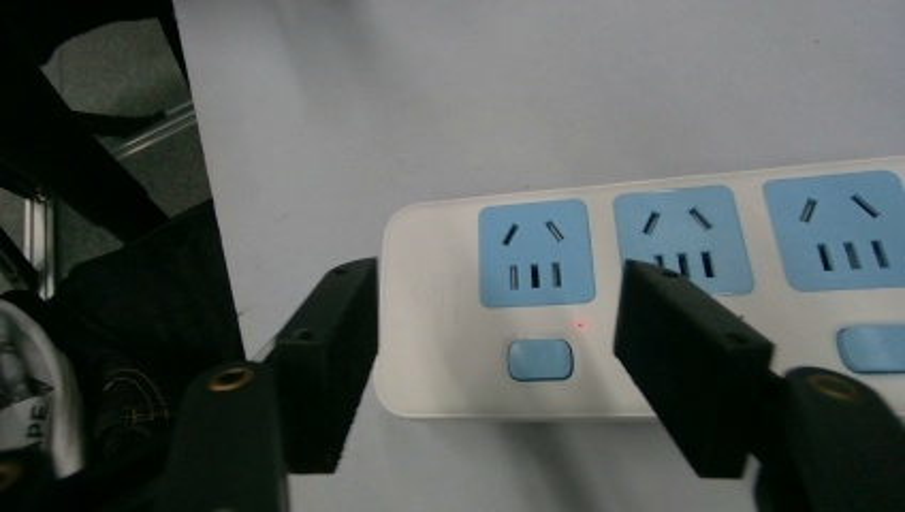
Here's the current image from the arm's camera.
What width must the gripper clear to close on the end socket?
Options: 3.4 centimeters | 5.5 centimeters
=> 3.4 centimeters
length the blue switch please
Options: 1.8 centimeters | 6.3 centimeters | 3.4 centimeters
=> 1.8 centimeters
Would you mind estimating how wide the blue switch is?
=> 1.1 centimeters
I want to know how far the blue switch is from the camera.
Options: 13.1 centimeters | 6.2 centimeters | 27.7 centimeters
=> 13.1 centimeters
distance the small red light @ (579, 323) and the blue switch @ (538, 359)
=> 1.6 centimeters
